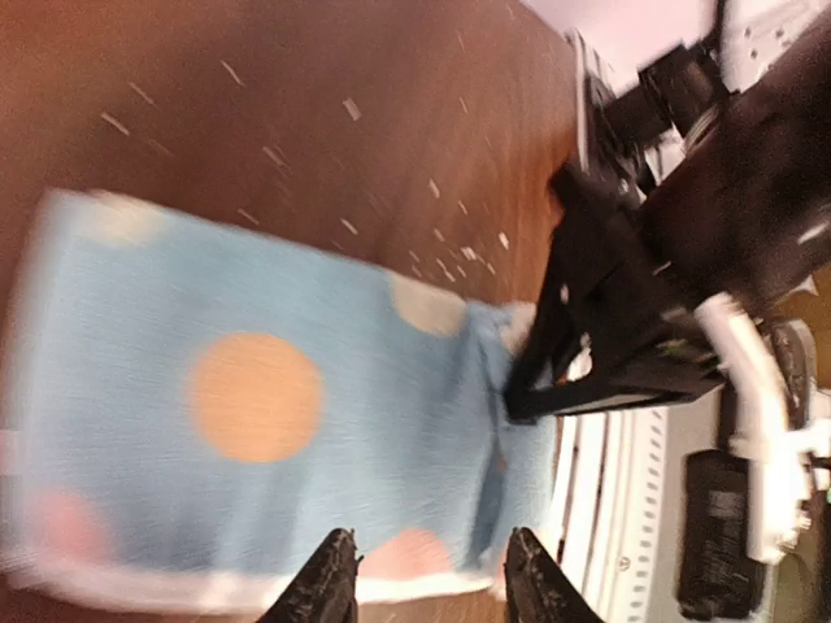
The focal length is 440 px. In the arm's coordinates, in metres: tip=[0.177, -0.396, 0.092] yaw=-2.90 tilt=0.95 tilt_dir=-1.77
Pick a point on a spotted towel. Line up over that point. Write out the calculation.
Spotted towel: at (229, 395)
Going straight down, the gripper lands at: (330, 528)
Offset right in the image ≈ -0.043 m
Offset up in the image ≈ 0.047 m
Image right, in the arm's axes = (cos(yaw), sin(yaw)) = (cos(-2.90), sin(-2.90)) = (-0.971, -0.239)
Image up, in the arm's axes = (-sin(yaw), cos(yaw)) = (0.239, -0.971)
Move = offset right × image right + offset up × image up = -0.043 × (-0.971, -0.239) + 0.047 × (0.239, -0.971) = (0.053, -0.035) m
New position = tip + move = (0.177, -0.396) + (0.053, -0.035) = (0.230, -0.431) m
Length of the move = √(0.053² + (-0.035)²) = 0.064 m
Lined up before moving (within 0.02 m)? 0.064 ≥ 0.02, so no
